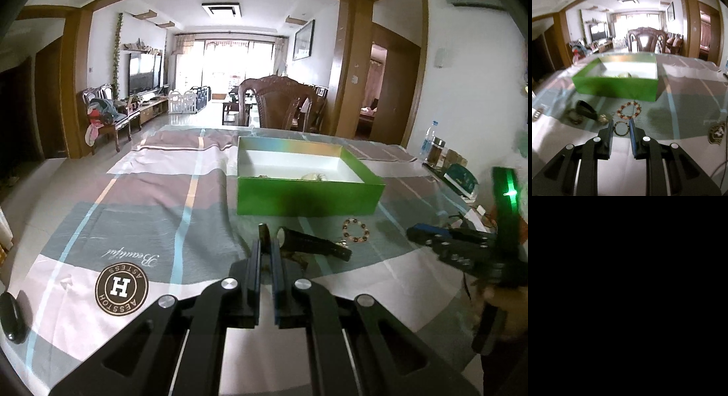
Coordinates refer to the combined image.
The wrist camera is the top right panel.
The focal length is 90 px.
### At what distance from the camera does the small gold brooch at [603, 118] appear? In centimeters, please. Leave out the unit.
20.8

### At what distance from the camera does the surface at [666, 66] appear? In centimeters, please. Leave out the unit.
41.0

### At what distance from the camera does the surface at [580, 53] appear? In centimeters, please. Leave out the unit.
246.0

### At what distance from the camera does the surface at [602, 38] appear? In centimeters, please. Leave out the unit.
402.5

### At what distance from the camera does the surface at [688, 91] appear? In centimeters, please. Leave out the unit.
28.3

